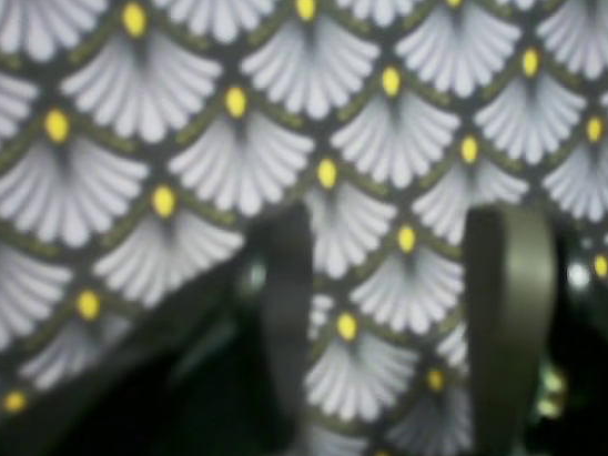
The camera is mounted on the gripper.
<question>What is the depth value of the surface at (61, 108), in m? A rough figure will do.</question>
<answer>about 0.14m</answer>
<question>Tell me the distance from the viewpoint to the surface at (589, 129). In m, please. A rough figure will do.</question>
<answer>about 0.16m</answer>
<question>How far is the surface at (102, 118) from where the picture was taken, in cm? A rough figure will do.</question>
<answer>about 14cm</answer>
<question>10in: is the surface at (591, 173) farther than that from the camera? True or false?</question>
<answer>false</answer>
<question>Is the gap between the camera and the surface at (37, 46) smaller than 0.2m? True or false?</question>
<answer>true</answer>
